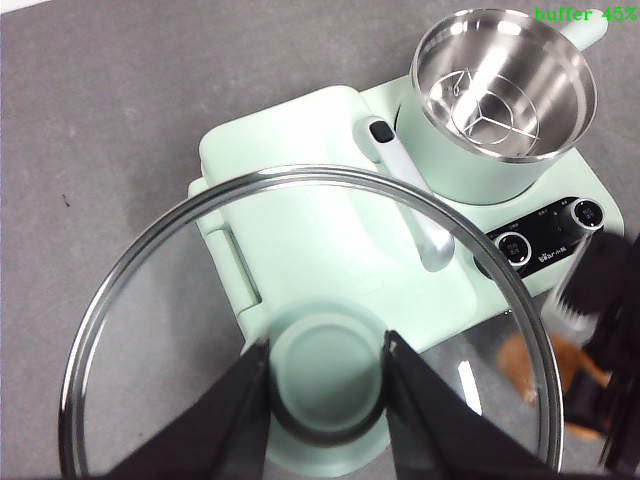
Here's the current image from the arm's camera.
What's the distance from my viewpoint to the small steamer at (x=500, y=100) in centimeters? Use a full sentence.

The photo places the small steamer at (x=500, y=100) at a depth of 44.3 centimeters.

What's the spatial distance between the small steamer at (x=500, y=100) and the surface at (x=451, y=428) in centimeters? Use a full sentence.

The small steamer at (x=500, y=100) and the surface at (x=451, y=428) sit about 42.8 centimeters from each other.

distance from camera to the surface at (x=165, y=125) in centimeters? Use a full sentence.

The distance between the lens and the surface at (x=165, y=125) is 51.1 centimeters.

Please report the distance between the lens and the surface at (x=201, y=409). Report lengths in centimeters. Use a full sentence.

Along the camera's viewing axis, the surface at (x=201, y=409) is 8.5 centimeters out.

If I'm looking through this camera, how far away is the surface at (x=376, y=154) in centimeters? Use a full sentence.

The distance from the camera to the surface at (x=376, y=154) is 37.7 centimeters.

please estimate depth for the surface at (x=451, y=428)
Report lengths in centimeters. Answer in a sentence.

The distance between the camera and the surface at (x=451, y=428) comes out to 7.7 centimeters.

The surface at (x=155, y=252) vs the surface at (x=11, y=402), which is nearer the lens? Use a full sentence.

Between the surface at (x=155, y=252) and the surface at (x=11, y=402), the one that comes first in depth is the surface at (x=155, y=252).

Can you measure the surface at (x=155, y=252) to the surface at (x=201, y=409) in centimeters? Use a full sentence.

The surface at (x=201, y=409) lies at a distance from the surface at (x=155, y=252) of about 9.0 centimeters.

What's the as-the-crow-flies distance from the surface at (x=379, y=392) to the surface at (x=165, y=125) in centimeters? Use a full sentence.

Taking depth into account, the surface at (x=379, y=392) and the surface at (x=165, y=125) are 47.5 centimeters apart.

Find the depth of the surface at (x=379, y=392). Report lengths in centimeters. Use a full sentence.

From where the picture was taken, the surface at (x=379, y=392) is about 11.1 centimeters away.

